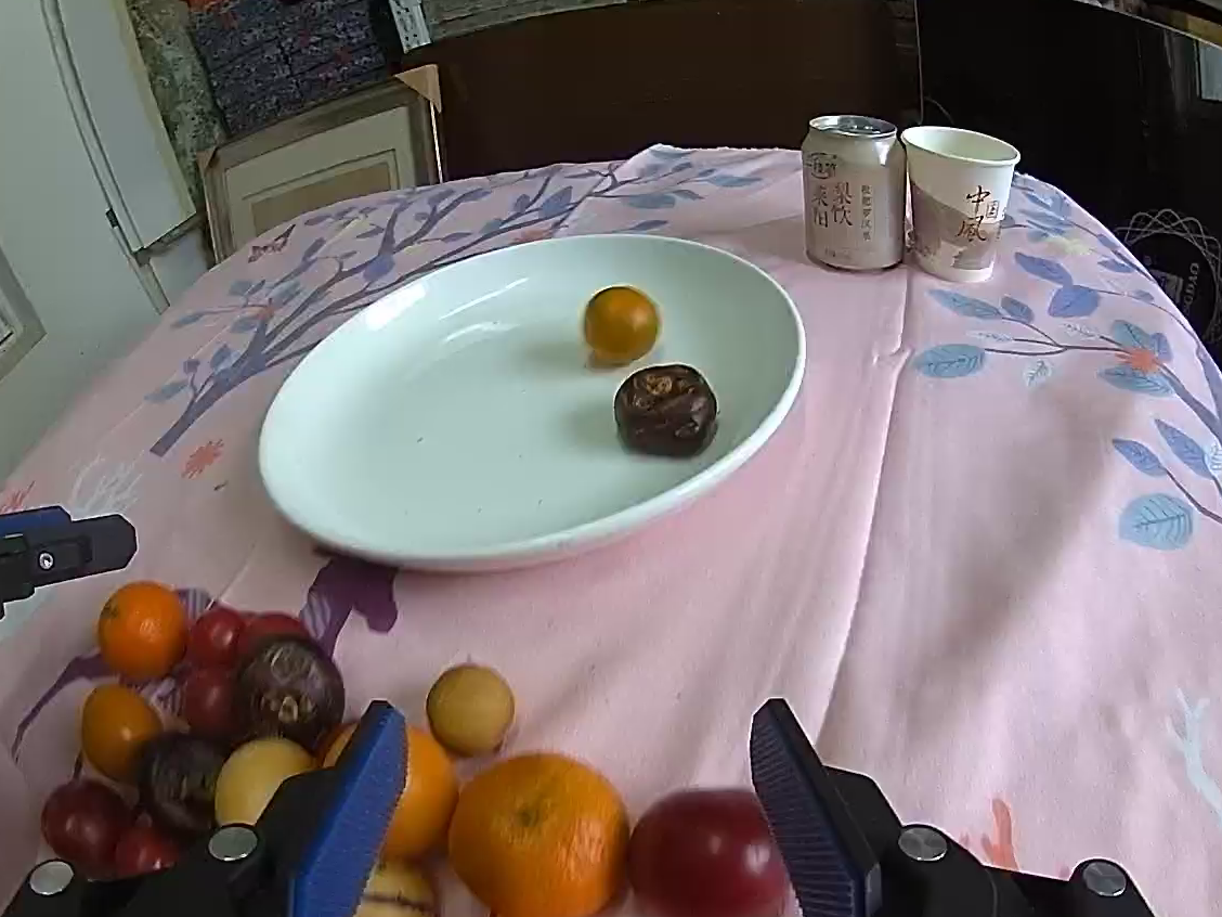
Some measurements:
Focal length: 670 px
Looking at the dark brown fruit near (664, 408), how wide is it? Approximately 4.1 cm.
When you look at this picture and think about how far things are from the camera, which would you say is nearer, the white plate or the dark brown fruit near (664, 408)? That would be the dark brown fruit.
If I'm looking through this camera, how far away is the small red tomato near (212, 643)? I'd say 22.9 cm.
